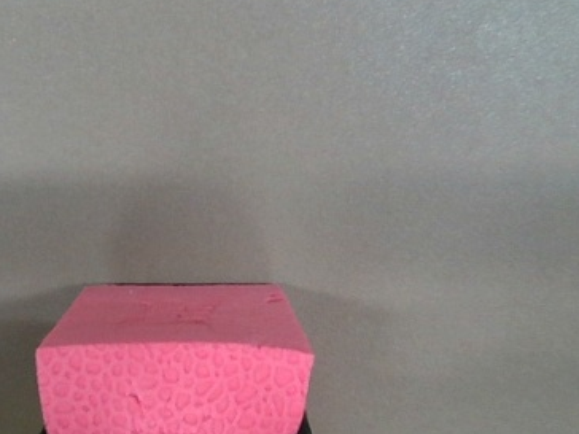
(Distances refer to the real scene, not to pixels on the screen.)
Please determine how far apart point (334,140) and point (322,385) are. Tell me briefly.
~0.080 metres

What's the z-distance of point (16,199) from the camera? Tell me briefly.
Close to 0.186 metres.

Roughly how far is point (115,368) from point (406,42) in the actual scene? Tell me briefly.
Estimated: 0.127 metres.

Is point (334,140) less than 0.4 metres away from where the picture was taken? (Y/N)
Y

